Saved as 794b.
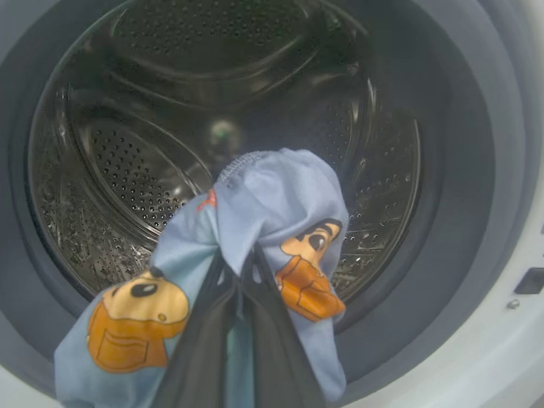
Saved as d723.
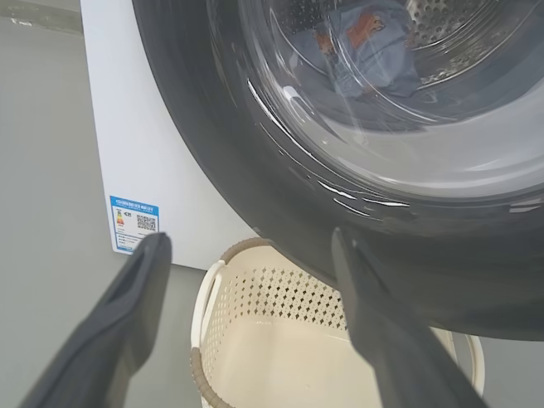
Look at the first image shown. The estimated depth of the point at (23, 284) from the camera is 16.2 cm.
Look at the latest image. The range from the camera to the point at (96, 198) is 63.2 cm.
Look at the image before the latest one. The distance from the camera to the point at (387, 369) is 19.8 cm.
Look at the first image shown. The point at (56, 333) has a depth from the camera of 17.4 cm.
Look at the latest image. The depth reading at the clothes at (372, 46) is 41.9 cm.
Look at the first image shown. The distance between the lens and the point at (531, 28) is 10.7 cm.
